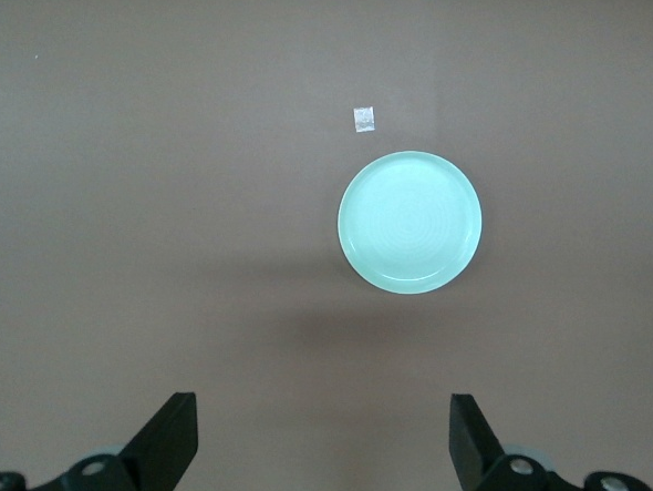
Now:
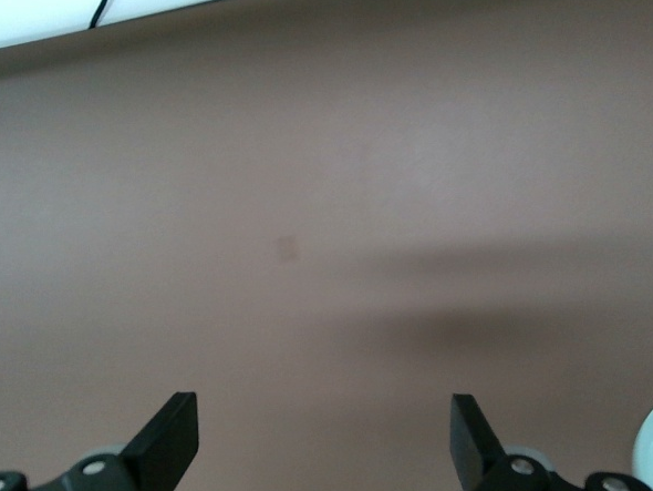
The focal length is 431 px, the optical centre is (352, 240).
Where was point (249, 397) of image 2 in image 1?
[314, 252]
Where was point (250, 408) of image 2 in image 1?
[314, 262]
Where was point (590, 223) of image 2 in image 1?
[609, 106]
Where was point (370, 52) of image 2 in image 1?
out of view
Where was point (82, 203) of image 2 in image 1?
[142, 57]
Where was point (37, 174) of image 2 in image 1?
[86, 21]
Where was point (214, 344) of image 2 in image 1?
[282, 203]
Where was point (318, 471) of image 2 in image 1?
[374, 315]
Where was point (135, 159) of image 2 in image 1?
[211, 15]
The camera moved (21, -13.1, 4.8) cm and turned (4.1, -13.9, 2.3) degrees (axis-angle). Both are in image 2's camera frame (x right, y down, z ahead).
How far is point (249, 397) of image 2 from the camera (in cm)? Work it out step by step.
In image 1: (314, 252)
Lens distortion: small
Corrected for the turn = (314, 252) rotated by (-4.1, 13.9, -2.3) degrees = (420, 283)
Shift in x = 420 - 249 = 171 px
Pixels from centre = 420 - 352 = 68 px
Depth = (focal length * move right - pixels from centre * move ahead) / shift = (431 * 21 - 68 * 4.8) / 171 = (9051 - 326.4) / 171 = 8724.6 / 171 = 51.0 cm
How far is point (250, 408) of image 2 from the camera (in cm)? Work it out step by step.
In image 1: (314, 262)
Lens distortion: small
Corrected for the turn = (314, 262) rotated by (-4.1, 13.9, -2.3) degrees = (421, 293)
Shift in x = 421 - 250 = 171 px
Pixels from centre = 421 - 352 = 69 px
Depth = (focal length * move right - pixels from centre * move ahead) / shift = (431 * 21 - 69 * 4.8) / 171 = (9051 - 331.2) / 171 = 8719.8 / 171 = 51.0 cm
